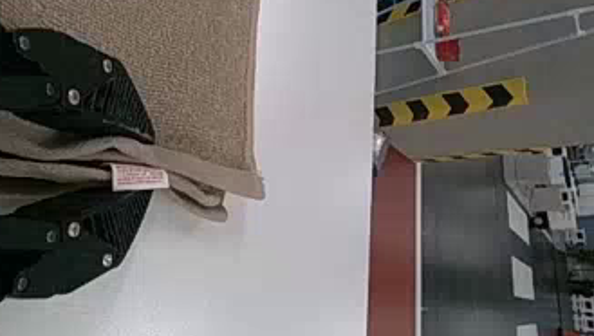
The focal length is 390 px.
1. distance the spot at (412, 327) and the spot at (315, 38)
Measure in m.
2.558 m
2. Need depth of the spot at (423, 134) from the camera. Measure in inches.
92.5 in
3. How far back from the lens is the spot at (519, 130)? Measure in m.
2.180 m
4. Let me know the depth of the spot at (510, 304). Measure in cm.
451.3 cm
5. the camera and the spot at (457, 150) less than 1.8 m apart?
no
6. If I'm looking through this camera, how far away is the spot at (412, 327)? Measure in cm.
252.5 cm
